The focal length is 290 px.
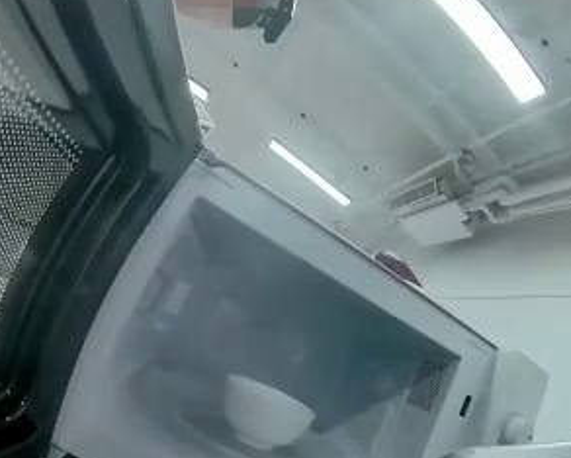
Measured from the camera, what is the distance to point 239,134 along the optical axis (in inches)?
187.19

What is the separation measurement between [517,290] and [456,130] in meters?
1.692

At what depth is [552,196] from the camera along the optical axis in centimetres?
184.3

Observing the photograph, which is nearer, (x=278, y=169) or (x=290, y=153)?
(x=290, y=153)

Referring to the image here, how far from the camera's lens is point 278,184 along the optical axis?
521.1 cm

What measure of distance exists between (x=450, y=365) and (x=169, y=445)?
267mm

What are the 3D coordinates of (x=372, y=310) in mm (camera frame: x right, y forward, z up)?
(74, 247, -70)

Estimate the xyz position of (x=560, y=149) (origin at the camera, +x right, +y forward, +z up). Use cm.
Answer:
(225.3, 192.0, 89.0)

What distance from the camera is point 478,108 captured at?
2.345m

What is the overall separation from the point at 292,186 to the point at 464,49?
10.766 feet

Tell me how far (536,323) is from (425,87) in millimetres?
2292

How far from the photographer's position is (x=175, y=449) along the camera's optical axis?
0.191 meters

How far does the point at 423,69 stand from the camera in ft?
8.120

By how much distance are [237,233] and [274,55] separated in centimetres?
377.4

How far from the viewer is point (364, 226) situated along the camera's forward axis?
4.600 meters

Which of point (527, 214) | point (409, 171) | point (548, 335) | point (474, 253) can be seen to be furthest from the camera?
point (409, 171)

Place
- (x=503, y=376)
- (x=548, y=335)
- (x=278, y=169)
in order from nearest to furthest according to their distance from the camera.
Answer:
(x=503, y=376)
(x=548, y=335)
(x=278, y=169)

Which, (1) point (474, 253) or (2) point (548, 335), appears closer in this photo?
(2) point (548, 335)

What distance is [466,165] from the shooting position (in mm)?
2673

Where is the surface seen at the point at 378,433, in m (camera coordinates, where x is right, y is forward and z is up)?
(0.094, 0.276, -0.234)

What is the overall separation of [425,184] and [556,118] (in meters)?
1.460

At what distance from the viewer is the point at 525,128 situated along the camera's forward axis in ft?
7.092

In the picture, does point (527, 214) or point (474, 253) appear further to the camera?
point (474, 253)
